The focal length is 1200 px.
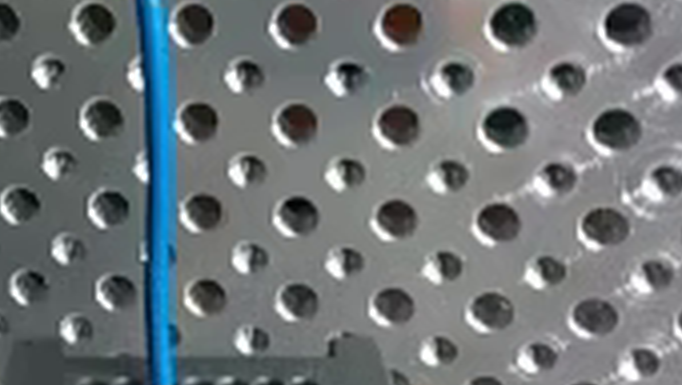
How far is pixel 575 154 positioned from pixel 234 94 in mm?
67

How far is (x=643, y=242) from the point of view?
24.8 cm

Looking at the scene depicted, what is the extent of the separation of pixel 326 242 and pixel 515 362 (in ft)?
0.157

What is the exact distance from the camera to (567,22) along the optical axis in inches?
9.13

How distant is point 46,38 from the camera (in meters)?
0.240

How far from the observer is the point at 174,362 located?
5.34 inches

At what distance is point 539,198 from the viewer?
0.807ft

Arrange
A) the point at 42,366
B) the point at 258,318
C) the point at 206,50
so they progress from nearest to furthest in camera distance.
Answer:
the point at 42,366 → the point at 206,50 → the point at 258,318

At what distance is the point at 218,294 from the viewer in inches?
10.44

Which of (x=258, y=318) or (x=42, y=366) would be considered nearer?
(x=42, y=366)

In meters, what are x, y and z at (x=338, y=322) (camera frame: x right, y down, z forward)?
(0.000, 0.028, 0.261)

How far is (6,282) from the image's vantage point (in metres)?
0.263

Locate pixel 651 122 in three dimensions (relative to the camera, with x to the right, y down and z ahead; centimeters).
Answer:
(5.8, -1.3, 23.8)

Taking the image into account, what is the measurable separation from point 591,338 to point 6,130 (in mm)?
130

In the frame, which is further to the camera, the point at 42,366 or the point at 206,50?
the point at 206,50

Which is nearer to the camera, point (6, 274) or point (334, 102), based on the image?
point (334, 102)

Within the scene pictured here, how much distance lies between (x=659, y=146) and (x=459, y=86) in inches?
1.54

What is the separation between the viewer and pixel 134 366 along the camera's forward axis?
0.442 ft

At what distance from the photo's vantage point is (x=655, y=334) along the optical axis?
0.256 metres

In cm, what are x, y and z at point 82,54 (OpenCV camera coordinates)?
(-5.2, -2.8, 24.0)

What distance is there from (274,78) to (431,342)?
0.068 m

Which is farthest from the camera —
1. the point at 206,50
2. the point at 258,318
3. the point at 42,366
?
the point at 258,318
